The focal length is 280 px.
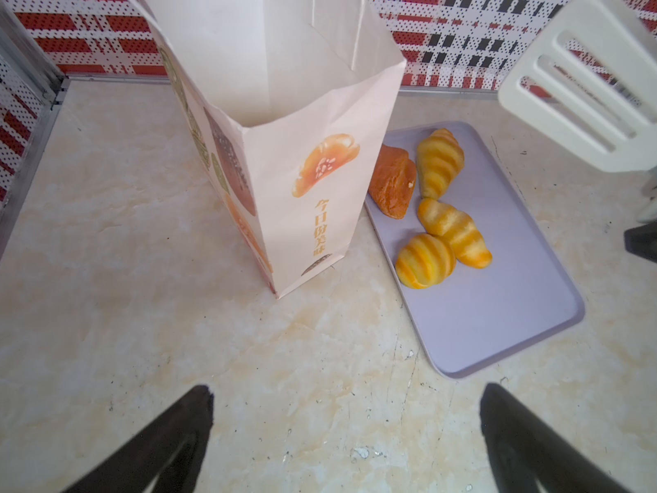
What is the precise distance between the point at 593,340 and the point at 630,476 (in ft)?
0.491

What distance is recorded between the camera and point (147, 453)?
0.243ft

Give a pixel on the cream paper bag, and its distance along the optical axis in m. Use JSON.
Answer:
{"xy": [313, 180], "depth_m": 0.199}

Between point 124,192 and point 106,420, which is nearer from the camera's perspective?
point 106,420

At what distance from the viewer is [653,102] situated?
0.123 meters

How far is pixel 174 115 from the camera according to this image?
479 mm

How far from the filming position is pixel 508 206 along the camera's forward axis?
18.03 inches

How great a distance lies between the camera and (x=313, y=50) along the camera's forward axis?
0.263 meters

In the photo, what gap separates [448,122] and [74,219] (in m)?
0.616

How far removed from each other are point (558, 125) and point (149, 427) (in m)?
0.222

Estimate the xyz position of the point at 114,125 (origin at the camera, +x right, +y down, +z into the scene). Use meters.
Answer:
(-0.335, -0.178, 0.459)

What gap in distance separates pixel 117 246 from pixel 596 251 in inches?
28.82

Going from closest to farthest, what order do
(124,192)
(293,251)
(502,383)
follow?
(293,251)
(502,383)
(124,192)

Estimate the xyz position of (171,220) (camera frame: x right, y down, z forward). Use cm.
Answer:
(-21.6, -3.4, 40.2)

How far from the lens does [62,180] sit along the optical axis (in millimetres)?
413

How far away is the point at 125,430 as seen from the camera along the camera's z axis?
1.001 ft

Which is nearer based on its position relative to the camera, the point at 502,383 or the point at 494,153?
the point at 502,383

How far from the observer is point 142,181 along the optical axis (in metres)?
0.423

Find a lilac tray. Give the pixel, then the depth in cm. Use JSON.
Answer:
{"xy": [501, 320], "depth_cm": 37.9}
